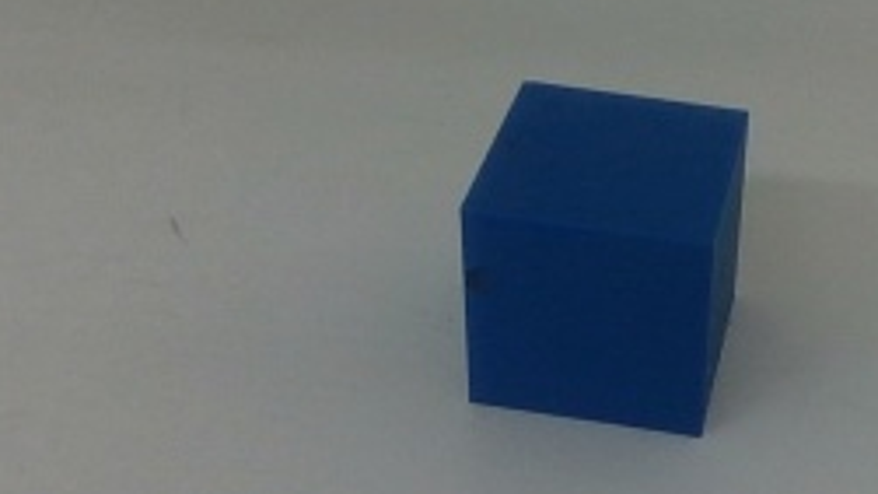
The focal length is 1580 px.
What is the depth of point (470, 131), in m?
0.418
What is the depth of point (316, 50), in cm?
45.0
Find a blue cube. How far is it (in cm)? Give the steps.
Position in the image: (596, 254)
Endpoints: (576, 417), (618, 97)
Apparent size = sqrt((618 - 576)^2 + (417 - 97)^2) = 323 px
Physical size: about 6.7 cm
Depth = focal length * physical size / apparent size = 1580 * 6.7 / 323 = 32.8 cm
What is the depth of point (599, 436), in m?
0.323
